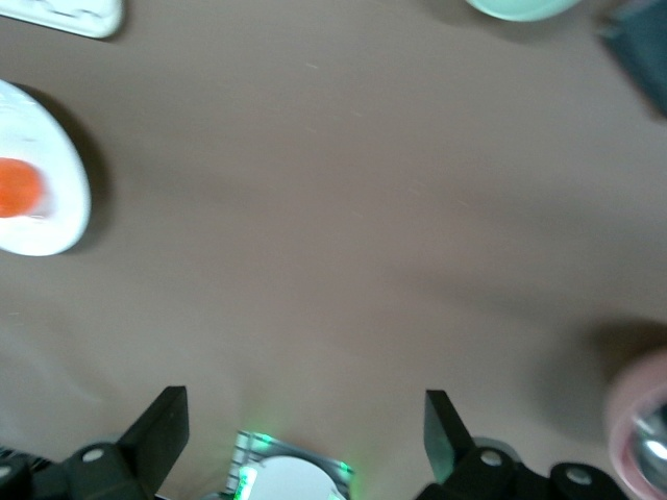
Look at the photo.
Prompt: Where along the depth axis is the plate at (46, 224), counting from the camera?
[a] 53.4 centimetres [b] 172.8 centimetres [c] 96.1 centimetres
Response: a

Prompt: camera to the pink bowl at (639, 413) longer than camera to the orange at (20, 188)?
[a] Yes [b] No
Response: b

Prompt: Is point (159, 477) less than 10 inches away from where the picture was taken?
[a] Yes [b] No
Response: a

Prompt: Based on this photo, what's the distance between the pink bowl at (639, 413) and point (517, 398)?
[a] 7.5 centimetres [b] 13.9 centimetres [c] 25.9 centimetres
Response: b

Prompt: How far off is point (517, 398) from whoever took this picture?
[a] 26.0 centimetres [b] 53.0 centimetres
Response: b

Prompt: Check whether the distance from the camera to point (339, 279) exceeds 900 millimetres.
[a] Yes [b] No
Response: b

